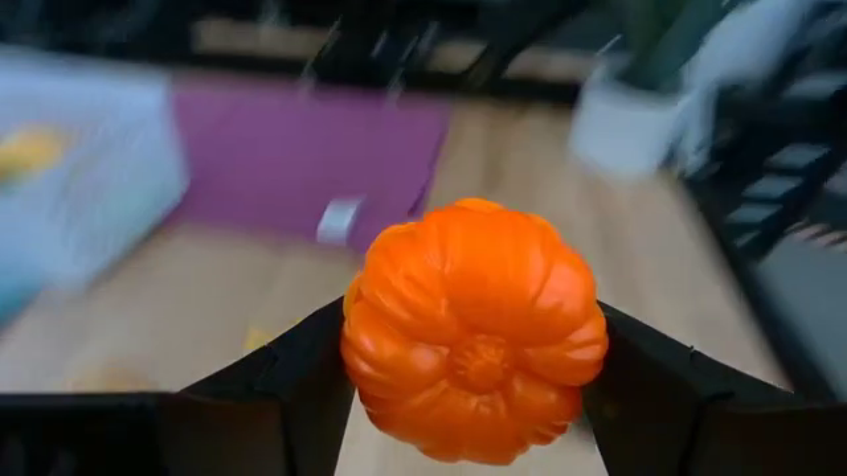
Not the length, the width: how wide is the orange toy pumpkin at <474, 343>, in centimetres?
4.6 centimetres, roughly.
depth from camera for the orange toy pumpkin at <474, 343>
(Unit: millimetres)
Close to 79 millimetres.
